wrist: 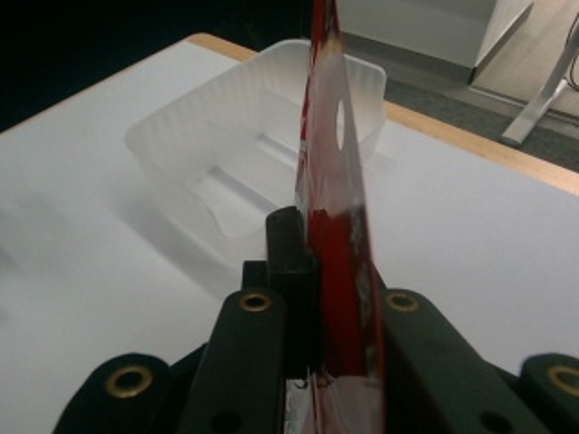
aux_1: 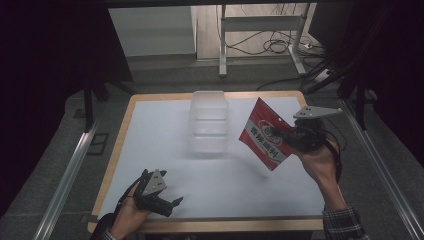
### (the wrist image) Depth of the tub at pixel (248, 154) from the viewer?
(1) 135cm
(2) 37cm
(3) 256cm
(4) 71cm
2

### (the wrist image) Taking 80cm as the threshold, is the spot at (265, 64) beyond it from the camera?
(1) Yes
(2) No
2

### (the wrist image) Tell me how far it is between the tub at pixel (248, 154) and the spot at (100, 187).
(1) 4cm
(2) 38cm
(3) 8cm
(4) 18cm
4

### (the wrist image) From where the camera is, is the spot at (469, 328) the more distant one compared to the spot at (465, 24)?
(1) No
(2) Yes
1

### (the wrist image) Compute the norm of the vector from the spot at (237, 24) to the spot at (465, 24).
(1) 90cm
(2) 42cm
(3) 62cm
1

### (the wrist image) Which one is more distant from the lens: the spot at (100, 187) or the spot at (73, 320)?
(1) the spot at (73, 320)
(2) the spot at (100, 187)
2

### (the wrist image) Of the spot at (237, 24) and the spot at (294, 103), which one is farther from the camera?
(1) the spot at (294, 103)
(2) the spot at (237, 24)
2

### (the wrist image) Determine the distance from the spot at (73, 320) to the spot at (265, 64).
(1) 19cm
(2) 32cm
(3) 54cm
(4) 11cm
2

